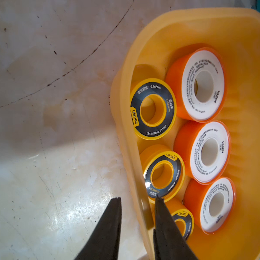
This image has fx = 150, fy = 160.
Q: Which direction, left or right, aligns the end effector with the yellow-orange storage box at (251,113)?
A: right
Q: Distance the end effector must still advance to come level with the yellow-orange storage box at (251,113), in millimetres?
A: 91mm
